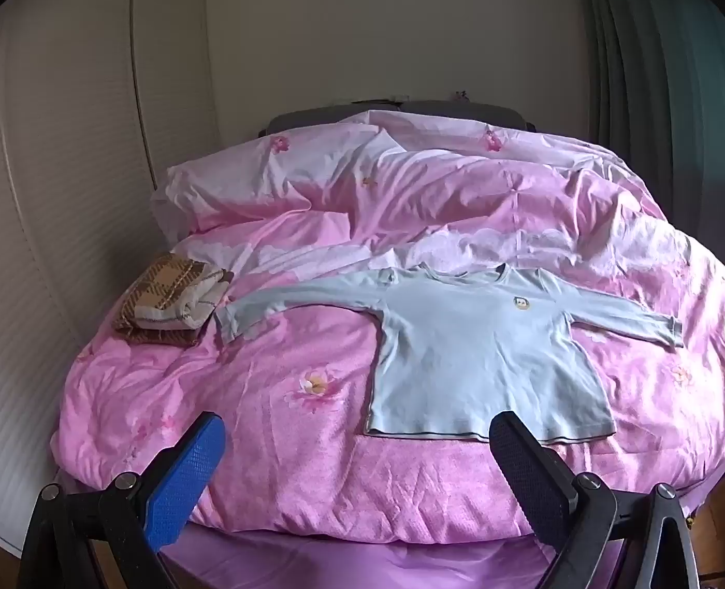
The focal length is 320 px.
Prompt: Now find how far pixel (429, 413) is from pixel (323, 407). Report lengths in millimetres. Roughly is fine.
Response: 122

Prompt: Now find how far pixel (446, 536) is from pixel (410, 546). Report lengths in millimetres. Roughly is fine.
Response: 40

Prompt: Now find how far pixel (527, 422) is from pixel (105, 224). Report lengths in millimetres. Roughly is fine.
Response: 1629

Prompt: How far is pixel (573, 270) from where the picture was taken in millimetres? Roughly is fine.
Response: 546

